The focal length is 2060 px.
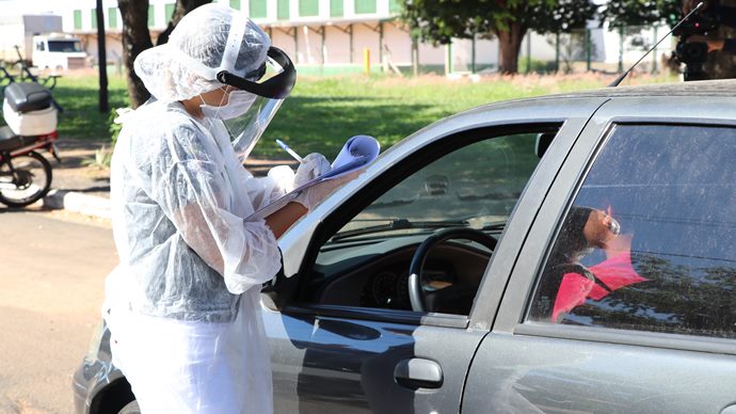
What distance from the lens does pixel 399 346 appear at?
5539 millimetres

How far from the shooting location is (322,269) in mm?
6781

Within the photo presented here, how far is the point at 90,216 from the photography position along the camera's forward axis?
865 inches

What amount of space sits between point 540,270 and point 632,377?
59 centimetres

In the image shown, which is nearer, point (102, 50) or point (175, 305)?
point (175, 305)

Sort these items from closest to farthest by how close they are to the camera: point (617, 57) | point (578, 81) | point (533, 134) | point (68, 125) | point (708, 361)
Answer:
point (708, 361)
point (533, 134)
point (68, 125)
point (578, 81)
point (617, 57)

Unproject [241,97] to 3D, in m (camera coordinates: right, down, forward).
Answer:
(-0.34, -0.30, 5.61)

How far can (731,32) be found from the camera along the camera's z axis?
510 inches

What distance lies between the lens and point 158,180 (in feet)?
17.6

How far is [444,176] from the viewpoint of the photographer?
7273mm

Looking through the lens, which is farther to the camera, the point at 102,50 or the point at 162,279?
the point at 102,50

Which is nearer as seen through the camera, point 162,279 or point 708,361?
point 708,361

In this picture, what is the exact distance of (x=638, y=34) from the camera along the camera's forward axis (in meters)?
75.9

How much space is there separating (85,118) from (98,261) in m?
26.3

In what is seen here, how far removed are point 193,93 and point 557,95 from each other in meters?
1.04

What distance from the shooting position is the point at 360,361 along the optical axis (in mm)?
5684

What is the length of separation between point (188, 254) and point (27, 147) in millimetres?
17648

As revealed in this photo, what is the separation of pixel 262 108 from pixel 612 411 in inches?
71.5

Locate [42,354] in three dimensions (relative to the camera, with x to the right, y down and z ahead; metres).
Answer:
(-1.94, 0.88, 12.25)

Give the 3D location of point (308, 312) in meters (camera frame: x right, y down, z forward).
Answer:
(-0.18, 0.31, 6.14)

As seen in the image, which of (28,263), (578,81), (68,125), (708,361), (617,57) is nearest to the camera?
(708,361)

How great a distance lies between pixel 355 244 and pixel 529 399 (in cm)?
250

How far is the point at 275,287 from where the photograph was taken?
20.8 ft
